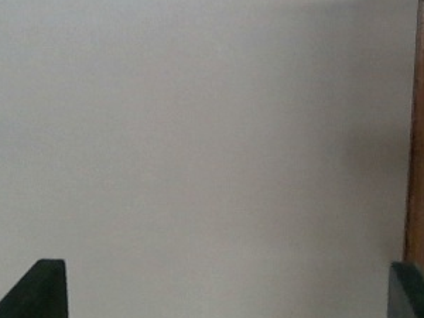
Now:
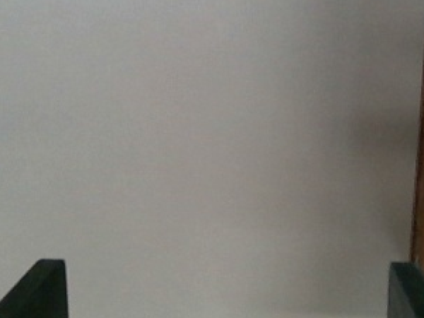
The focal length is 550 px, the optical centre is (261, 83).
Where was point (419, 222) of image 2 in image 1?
[410, 238]
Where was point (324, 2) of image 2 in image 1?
[319, 26]
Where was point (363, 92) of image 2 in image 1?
[356, 112]
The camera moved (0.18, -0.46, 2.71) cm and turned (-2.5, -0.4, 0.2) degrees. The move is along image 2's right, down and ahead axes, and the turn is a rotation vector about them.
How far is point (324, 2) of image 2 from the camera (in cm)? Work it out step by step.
In image 1: (319, 26)
Lens distortion: small
Corrected for the turn = (319, 26) rotated by (2.5, 0.4, -0.2) degrees = (323, 1)
Disparity in x = 323 - 324 = -1 px, too small to triangulate
Depth by eye ≈ 57.6 cm
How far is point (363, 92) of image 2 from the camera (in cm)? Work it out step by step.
In image 1: (356, 112)
Lens distortion: small
Corrected for the turn = (356, 112) rotated by (2.5, 0.4, -0.2) degrees = (360, 88)
Disparity in y = 88 - 92 = -4 px, too small to triangulate
Depth by eye ≈ 59.0 cm
